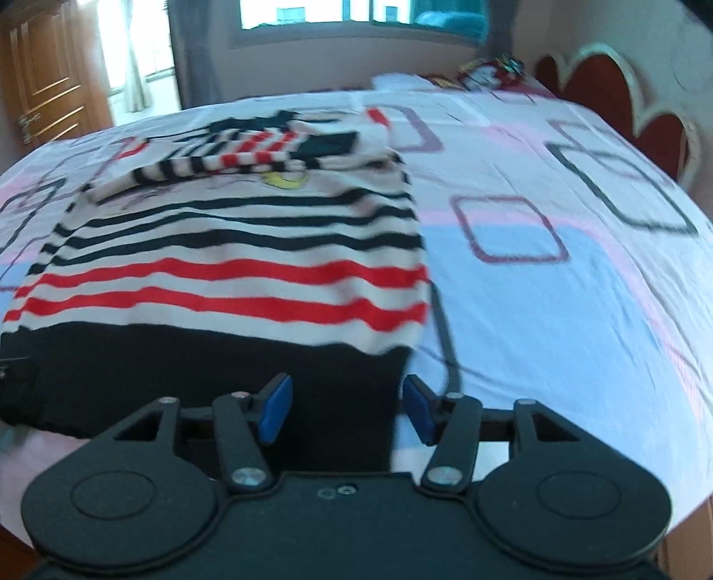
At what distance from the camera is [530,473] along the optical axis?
0.053 m

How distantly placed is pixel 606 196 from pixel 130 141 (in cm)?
87.2

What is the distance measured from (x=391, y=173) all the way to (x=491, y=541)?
1.122 ft

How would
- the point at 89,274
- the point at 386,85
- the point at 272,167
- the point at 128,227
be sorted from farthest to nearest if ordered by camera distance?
1. the point at 386,85
2. the point at 272,167
3. the point at 128,227
4. the point at 89,274

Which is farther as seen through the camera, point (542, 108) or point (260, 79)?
point (260, 79)

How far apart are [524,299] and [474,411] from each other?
6.50 inches

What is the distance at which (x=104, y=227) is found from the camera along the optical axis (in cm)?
29.2

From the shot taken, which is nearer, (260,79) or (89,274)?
(89,274)

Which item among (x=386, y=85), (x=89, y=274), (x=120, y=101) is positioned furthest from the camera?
(x=120, y=101)

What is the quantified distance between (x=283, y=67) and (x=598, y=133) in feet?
6.045

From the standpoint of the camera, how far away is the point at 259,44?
59.70 inches

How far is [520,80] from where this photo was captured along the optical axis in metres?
1.243

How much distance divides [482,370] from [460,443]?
0.407 ft

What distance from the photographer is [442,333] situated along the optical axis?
201 mm

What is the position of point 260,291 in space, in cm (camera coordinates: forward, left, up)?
(22.1, 6.3, 1.0)

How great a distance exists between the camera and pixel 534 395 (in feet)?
0.558

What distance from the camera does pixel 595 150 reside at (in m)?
0.470

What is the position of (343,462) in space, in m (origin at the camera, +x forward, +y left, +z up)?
(0.145, 0.004, -0.074)

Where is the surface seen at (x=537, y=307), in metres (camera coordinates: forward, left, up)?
(0.216, -0.135, -0.002)

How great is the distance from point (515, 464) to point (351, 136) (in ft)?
1.394

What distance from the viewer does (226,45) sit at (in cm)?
147.7

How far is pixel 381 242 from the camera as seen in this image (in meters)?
0.253

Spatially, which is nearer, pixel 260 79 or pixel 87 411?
pixel 87 411
